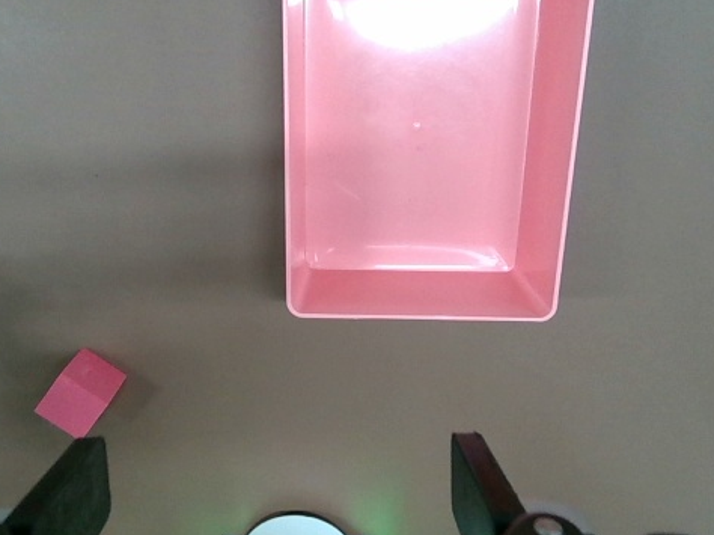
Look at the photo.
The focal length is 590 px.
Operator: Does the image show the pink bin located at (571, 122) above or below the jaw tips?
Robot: Above
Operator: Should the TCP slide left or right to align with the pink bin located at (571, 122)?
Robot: Right
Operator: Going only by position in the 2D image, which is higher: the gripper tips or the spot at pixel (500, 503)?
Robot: The gripper tips
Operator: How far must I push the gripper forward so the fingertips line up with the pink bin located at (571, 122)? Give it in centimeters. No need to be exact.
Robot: 33cm
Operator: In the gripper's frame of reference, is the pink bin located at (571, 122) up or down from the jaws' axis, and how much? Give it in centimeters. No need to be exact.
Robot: 11cm up
